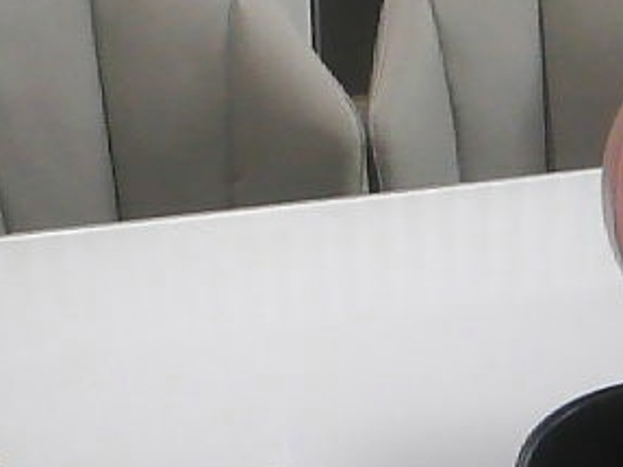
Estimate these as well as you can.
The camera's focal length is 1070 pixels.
Which object has the greater depth, the spot at (257, 246) or the spot at (68, 216)? the spot at (68, 216)
Please give distance of the spot at (617, 350) from the spot at (233, 51). Give it in metres. about 0.591m
Checking: how far is the spot at (328, 168) from my camera right now? Give it in metres. about 1.090m
The spot at (411, 374) — depth? Give it in metres. about 0.649m
